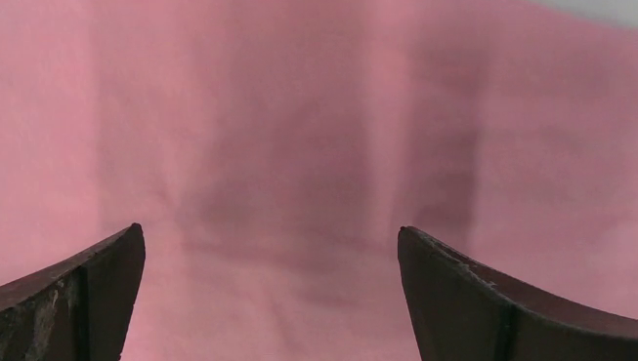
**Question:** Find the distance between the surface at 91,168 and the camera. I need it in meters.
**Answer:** 0.182 meters

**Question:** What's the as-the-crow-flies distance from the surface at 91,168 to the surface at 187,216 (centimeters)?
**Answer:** 5.1 centimeters

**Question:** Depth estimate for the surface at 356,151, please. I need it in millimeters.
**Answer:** 164 millimeters

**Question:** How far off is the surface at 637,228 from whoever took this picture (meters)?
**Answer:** 0.152 meters

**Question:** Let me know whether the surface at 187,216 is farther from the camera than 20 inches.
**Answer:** nope

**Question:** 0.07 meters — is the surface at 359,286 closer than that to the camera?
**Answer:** nope

